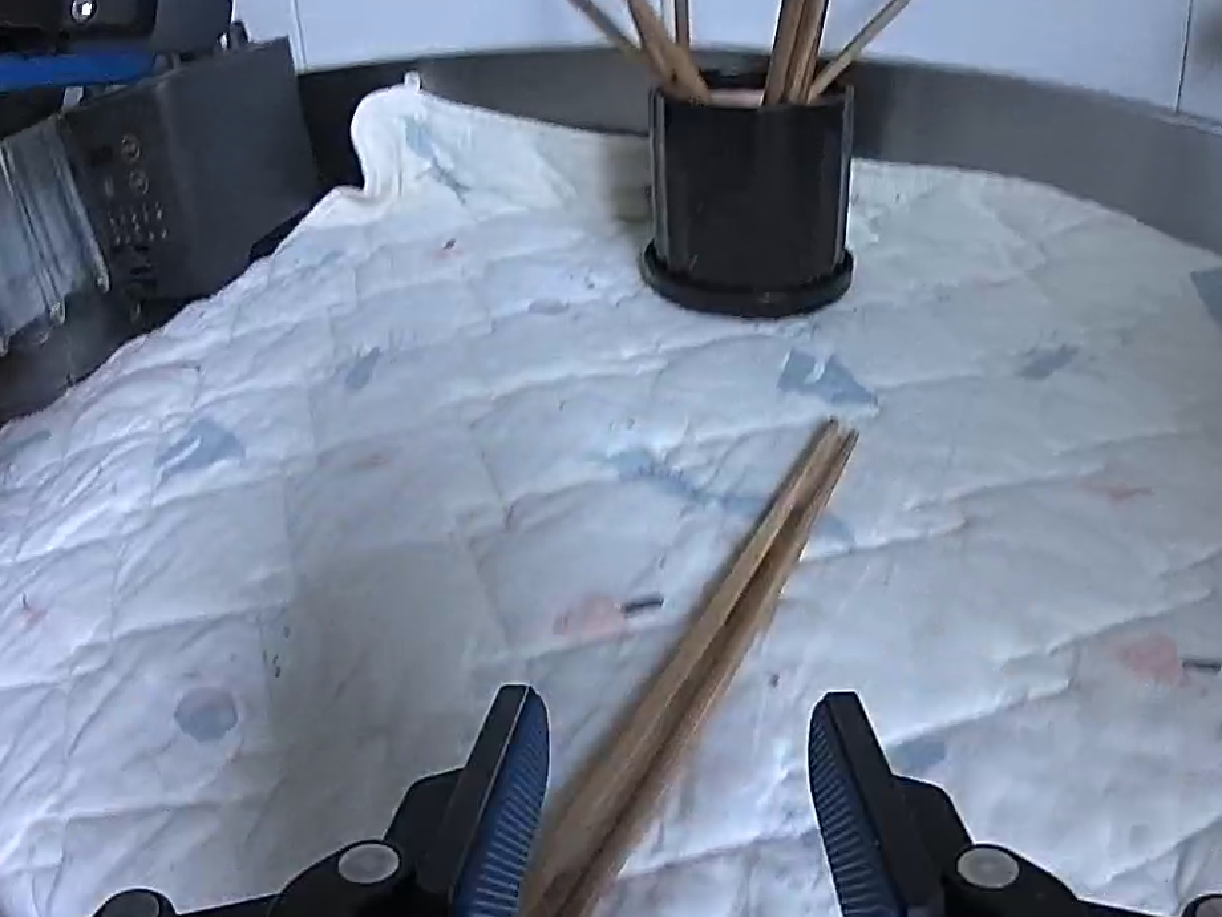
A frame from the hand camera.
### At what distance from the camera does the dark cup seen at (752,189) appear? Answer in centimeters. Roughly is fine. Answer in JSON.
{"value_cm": 37}

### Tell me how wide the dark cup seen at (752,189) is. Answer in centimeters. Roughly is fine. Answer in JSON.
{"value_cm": 10}

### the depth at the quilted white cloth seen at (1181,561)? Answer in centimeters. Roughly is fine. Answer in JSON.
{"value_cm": 26}

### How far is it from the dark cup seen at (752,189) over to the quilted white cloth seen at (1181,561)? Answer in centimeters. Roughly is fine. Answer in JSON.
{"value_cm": 25}

